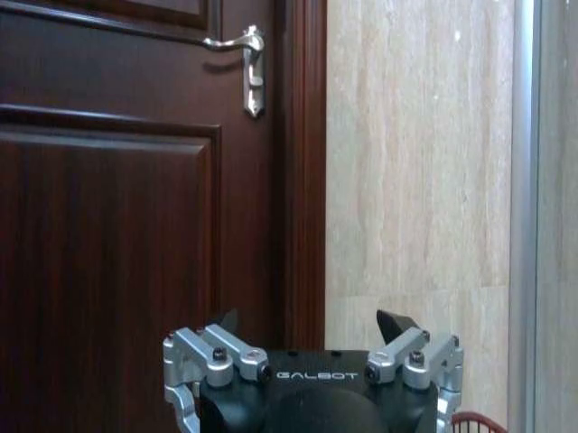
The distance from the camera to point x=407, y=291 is 25 in.
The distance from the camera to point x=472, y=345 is 26 in.
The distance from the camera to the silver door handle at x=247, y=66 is 25 in.
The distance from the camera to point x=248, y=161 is 25 in.
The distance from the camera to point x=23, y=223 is 21 in.
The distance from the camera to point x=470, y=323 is 26 in.
